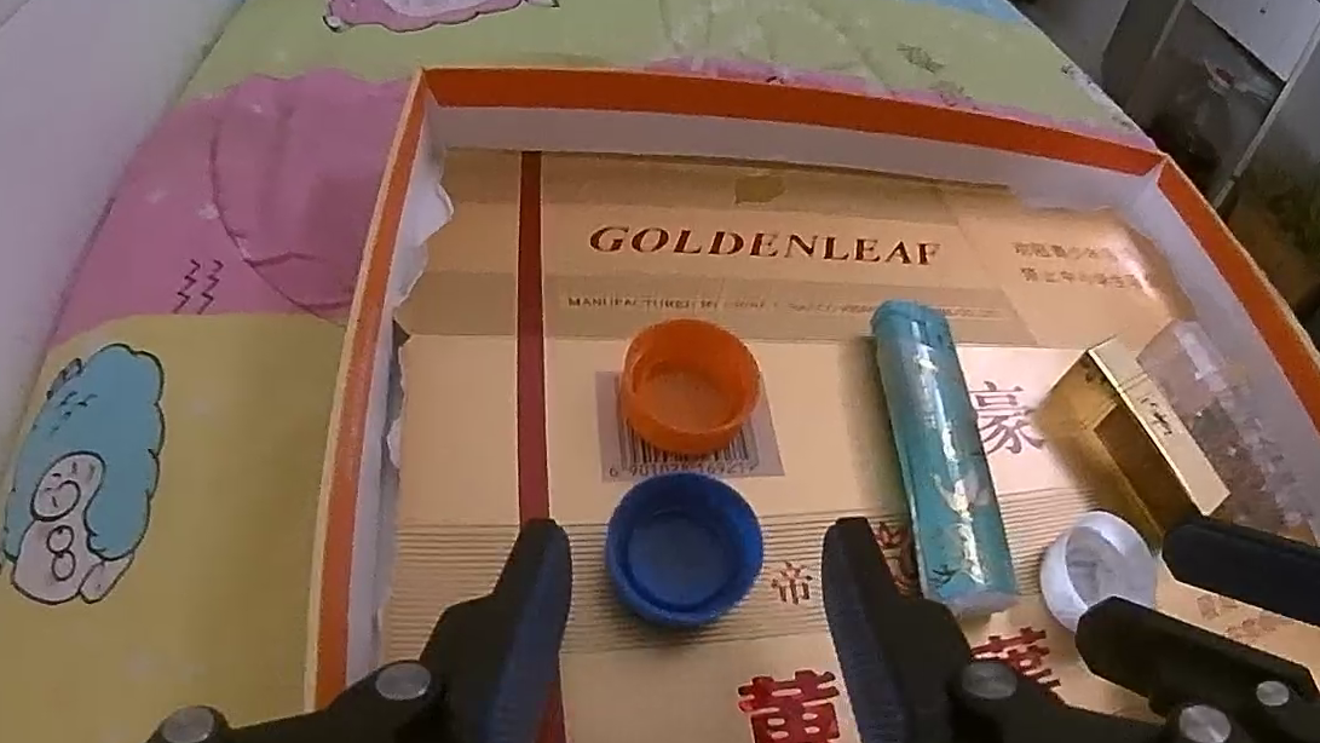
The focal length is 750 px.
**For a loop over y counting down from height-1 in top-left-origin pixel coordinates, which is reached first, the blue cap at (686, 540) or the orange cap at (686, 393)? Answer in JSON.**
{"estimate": "the blue cap"}

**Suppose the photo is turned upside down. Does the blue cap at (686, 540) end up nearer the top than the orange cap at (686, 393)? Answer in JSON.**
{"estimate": "yes"}

